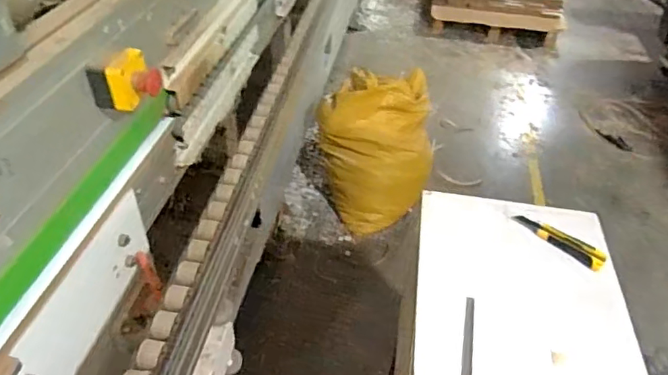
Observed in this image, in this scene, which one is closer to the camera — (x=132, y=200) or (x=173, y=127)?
(x=132, y=200)

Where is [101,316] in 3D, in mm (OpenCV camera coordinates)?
(-359, 200, 806)

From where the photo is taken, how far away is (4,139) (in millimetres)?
563

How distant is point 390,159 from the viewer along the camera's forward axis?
2068mm

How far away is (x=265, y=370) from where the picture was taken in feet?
4.81

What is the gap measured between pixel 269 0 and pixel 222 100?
503mm

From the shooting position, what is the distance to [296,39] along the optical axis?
132.6 centimetres

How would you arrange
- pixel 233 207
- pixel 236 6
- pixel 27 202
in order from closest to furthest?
pixel 27 202, pixel 233 207, pixel 236 6

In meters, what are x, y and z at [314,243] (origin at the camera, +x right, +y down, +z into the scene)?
(-0.077, 0.223, 2.061)

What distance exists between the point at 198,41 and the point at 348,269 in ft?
3.97

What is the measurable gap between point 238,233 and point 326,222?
1311mm

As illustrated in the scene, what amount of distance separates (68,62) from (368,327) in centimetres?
111.6

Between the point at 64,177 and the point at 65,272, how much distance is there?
126 millimetres

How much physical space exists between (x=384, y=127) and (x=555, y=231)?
109.3 centimetres

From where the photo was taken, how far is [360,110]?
2.01 metres

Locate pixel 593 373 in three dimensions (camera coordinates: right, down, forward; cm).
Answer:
(39.5, 28.3, 79.2)

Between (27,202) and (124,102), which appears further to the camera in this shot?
(124,102)

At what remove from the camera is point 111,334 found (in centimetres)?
82.5

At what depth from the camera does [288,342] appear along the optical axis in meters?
1.51

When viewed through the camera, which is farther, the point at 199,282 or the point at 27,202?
the point at 199,282

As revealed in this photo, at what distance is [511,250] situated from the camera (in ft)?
3.19

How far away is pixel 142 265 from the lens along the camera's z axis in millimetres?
883

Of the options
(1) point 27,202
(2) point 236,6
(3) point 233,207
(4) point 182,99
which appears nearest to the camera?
(1) point 27,202
